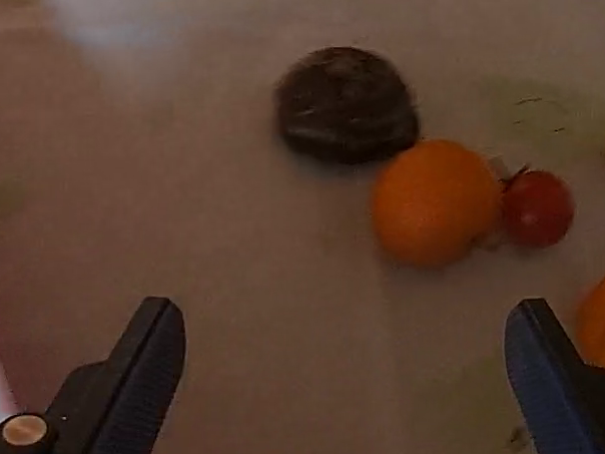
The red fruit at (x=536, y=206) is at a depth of 19.4 cm.
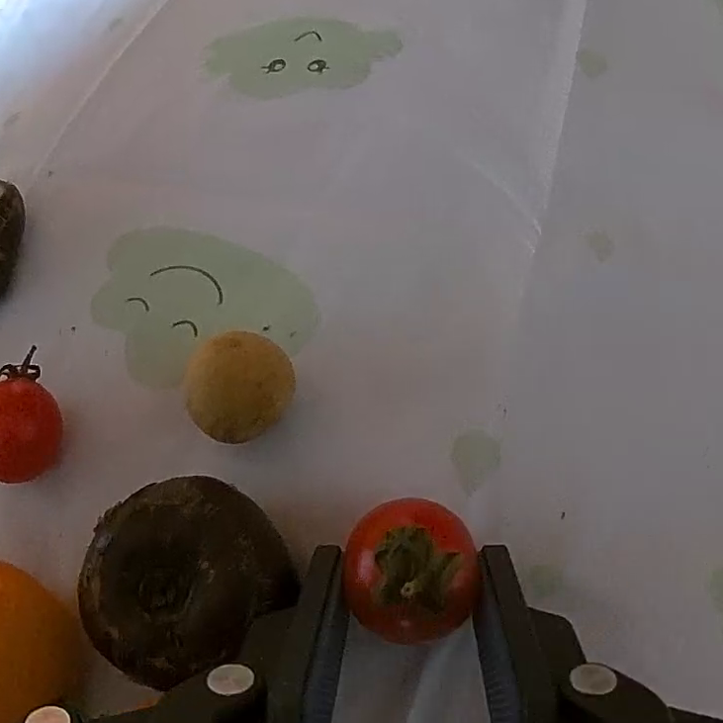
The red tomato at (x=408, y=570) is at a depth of 10.0 cm.
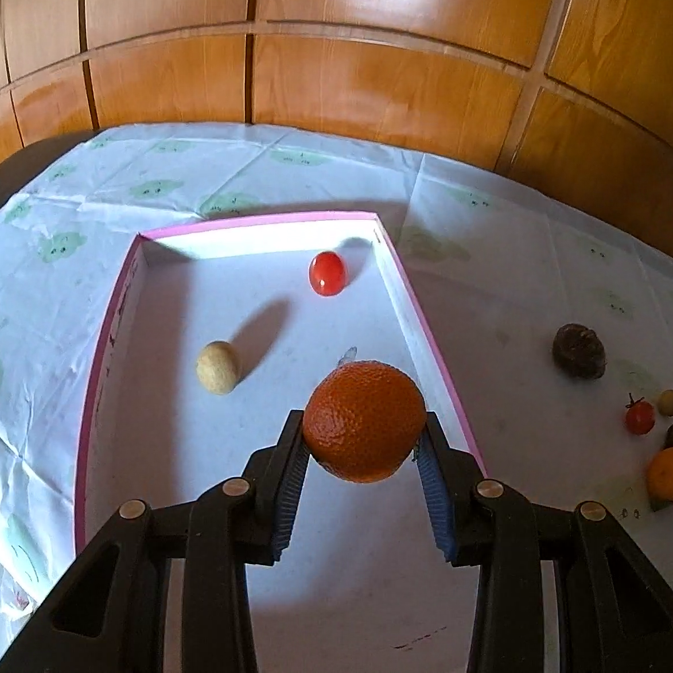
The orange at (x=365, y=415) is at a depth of 9.4 cm.
